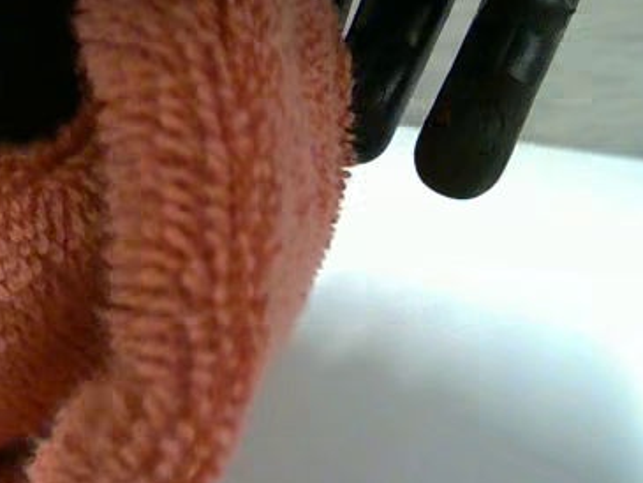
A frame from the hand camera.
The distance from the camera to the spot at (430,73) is 55 centimeters.
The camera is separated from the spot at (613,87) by 52 centimeters.
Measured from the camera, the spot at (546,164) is 48 centimeters away.
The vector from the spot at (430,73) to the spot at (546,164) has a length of 13 centimeters.
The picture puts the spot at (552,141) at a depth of 54 centimeters.
